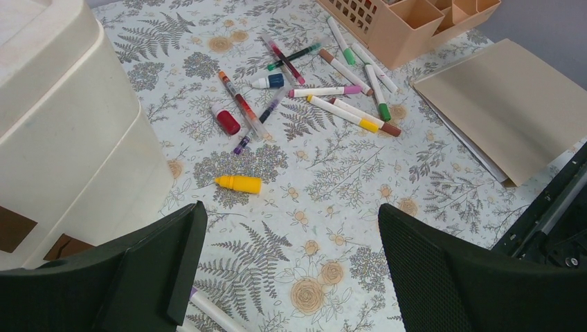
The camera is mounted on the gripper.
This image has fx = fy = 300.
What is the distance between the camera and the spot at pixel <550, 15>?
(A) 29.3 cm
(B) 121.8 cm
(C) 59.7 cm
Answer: (C) 59.7 cm
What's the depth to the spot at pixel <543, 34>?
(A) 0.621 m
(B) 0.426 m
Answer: (A) 0.621 m
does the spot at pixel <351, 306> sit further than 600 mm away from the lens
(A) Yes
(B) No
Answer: (B) No
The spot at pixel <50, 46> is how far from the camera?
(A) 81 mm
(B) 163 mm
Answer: (B) 163 mm
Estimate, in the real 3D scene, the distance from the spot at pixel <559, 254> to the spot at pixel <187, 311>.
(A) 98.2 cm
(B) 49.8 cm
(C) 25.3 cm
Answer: (B) 49.8 cm
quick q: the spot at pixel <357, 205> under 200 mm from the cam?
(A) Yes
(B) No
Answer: (B) No
